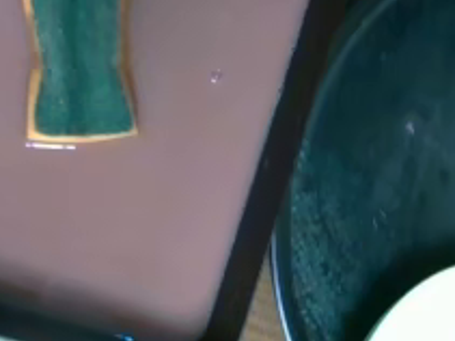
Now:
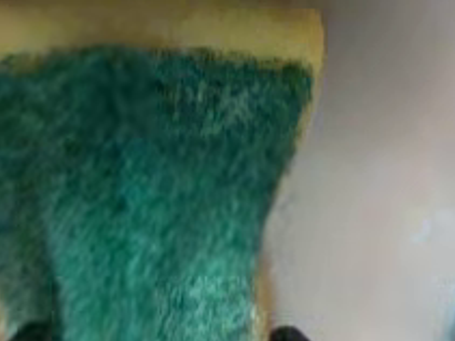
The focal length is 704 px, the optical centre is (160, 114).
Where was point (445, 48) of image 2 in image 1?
[247, 40]
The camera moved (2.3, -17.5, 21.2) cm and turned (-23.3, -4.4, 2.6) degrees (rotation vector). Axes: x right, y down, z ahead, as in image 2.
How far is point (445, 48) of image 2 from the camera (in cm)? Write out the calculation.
In image 1: (247, 40)
Lens distortion: small
With the camera's turn undone = (247, 40) rotated by (23.3, 4.4, -2.6) degrees = (309, -291)
Disparity in y = -291 - 48 = -339 px
Pixels from centre = -291 - 114 = -405 px
Depth = (focal length · move down - pixels from centre · move ahead) / disparity = (704 · (-17.5) - (-405) · 21.2) / (-339) = (-12320 - (-8586)) / (-339) = -3734 / (-339) = 11.0 cm
